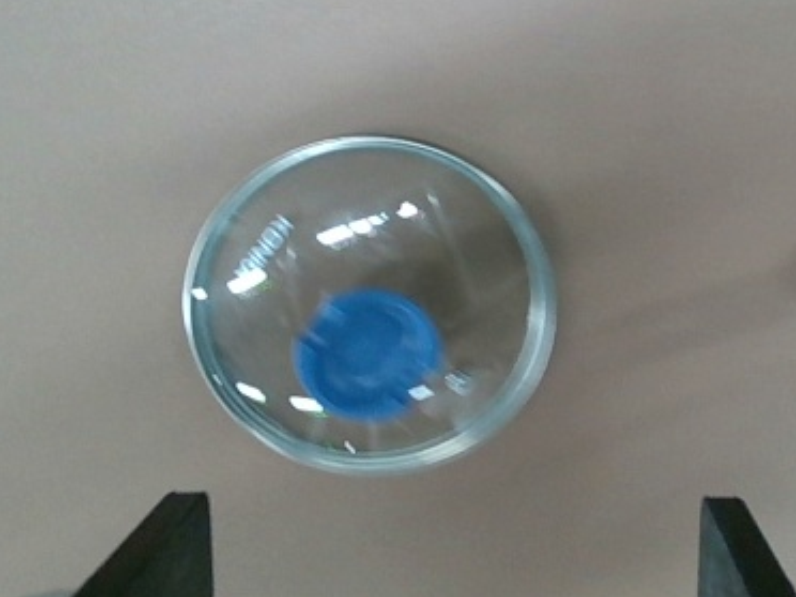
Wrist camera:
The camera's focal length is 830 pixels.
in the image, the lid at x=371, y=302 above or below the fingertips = above
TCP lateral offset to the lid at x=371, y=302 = left by 0.053 m
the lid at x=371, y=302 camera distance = 0.372 m
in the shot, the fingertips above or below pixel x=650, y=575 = above
